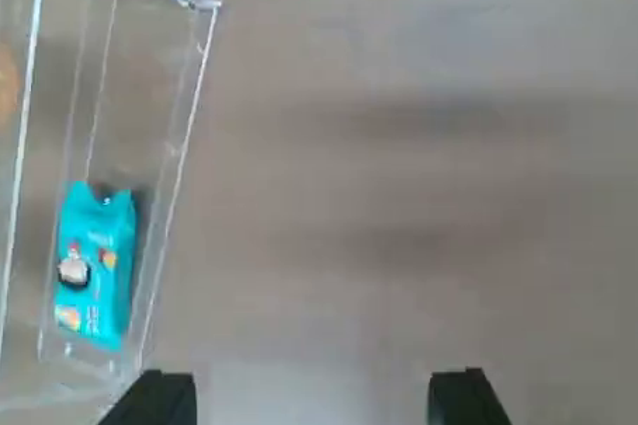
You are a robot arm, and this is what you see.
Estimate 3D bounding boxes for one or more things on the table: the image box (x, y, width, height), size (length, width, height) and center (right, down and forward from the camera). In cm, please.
- light blue object: [53, 182, 83, 169], [12.2, 5.6, 3.8], [-16.5, 3.9, 42.6] cm

